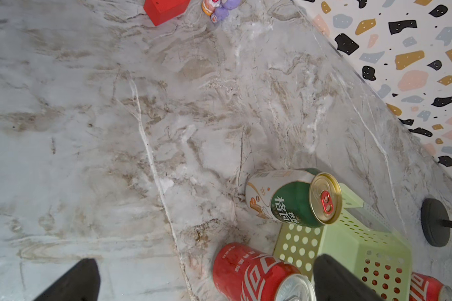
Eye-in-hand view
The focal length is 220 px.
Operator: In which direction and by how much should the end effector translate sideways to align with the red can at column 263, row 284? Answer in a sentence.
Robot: The lateral offset of the red can at column 263, row 284 from the gripper fingertips is 5.5 centimeters right.
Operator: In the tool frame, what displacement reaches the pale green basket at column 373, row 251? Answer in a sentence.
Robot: Measured from the fingertips in the tool frame, the pale green basket at column 373, row 251 lies 29.2 centimeters right, 24.5 centimeters down and 20.3 centimeters forward.
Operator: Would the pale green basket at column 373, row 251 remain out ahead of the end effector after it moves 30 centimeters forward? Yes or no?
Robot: no
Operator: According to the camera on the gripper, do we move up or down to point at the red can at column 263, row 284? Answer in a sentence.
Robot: To point right at the red can at column 263, row 284, the image-frame shift for the gripper is down.
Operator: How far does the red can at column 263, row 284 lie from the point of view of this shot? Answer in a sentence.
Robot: Looking through the camera, the red can at column 263, row 284 is about 21.2 centimeters away.
